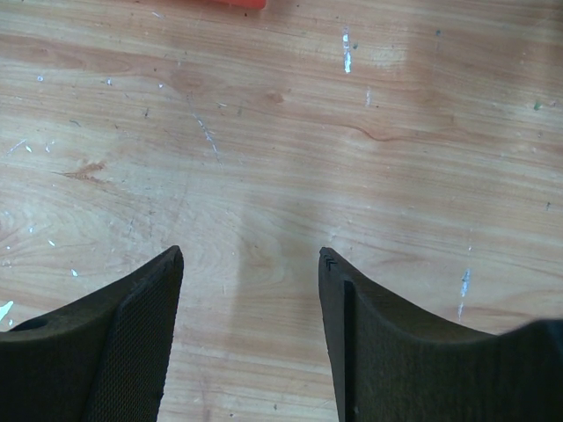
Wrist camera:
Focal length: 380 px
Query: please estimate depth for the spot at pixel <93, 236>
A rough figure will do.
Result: about 0.21 metres
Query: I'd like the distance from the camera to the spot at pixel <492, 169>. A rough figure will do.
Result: about 0.21 metres
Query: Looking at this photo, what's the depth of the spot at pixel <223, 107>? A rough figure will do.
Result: about 0.21 metres
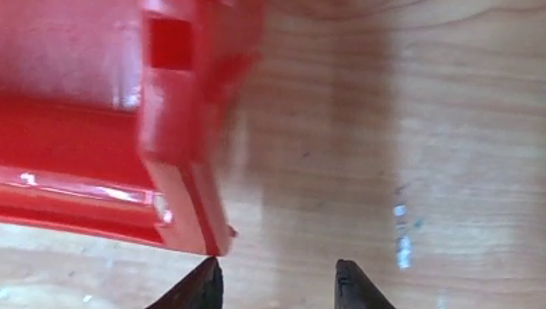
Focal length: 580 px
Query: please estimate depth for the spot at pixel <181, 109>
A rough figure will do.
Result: about 0.11 metres
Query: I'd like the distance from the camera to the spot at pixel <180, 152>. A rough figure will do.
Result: about 0.11 metres
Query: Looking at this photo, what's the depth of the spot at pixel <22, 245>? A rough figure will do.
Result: about 0.19 metres
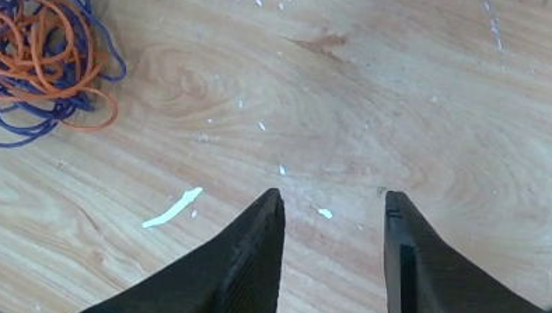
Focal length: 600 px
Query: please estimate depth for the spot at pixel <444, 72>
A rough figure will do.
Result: about 0.24 metres
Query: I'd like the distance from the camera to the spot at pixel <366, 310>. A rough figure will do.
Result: about 0.25 metres
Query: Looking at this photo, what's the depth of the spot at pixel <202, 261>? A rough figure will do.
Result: about 0.10 metres
